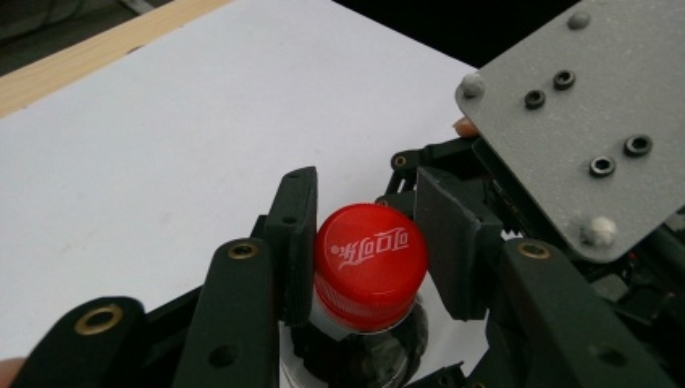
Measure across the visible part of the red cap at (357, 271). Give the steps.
Physical size ≈ 3.0 cm
Opposite edges: (316, 269), (424, 275)
Size in the image = √((424 - 316)² + (275 - 269)²) = 108 px
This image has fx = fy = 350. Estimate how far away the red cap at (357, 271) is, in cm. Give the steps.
Distance from the camera = focal length · physical size / size in the image = 350 · 3.0 / 108 = 9.7 cm
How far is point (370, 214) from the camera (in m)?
0.111
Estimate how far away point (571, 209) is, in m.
0.080
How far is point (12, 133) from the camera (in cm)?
32.6
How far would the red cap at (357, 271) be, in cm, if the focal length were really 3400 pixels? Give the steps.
Distance from the camera = focal length · physical size / size in the image = 3400 · 3.0 / 108 = 94.4 cm
